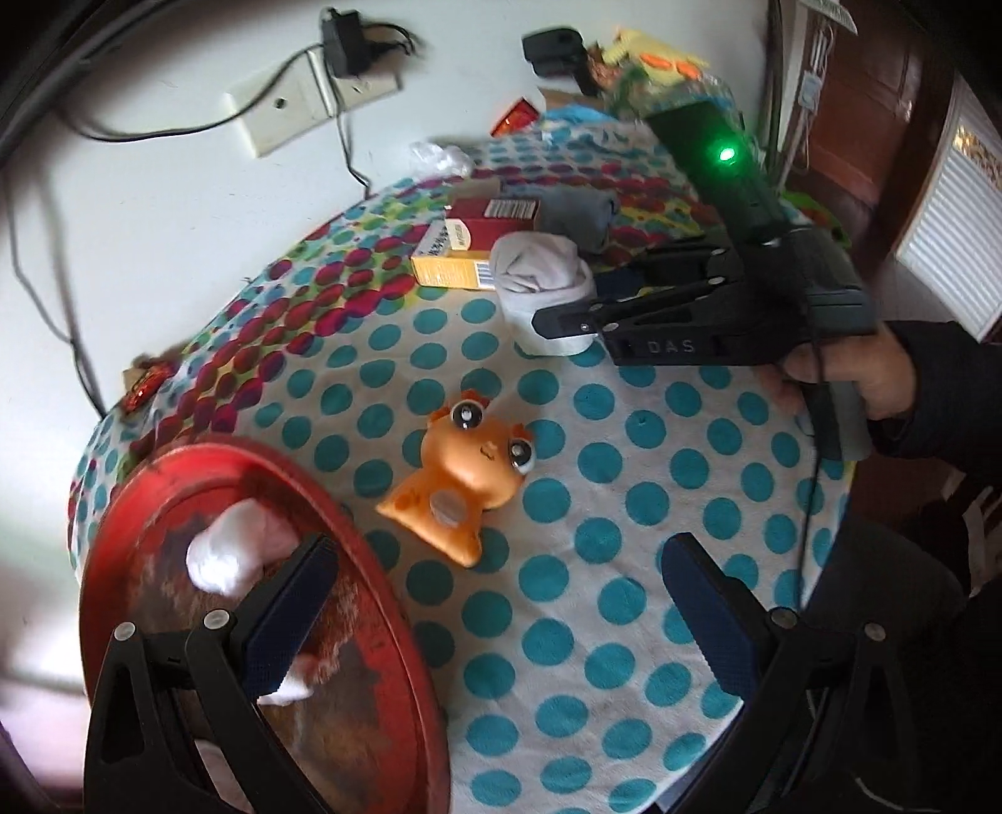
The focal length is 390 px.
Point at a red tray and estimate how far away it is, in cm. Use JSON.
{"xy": [189, 481], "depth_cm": 21.2}
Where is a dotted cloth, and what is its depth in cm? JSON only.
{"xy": [579, 694], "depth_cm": 14.8}
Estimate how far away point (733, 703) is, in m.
0.132
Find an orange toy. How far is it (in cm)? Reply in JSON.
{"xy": [475, 459], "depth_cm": 16.5}
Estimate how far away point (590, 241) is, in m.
0.257
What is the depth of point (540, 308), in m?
0.202
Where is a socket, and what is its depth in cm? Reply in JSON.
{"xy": [273, 131], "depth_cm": 23.0}
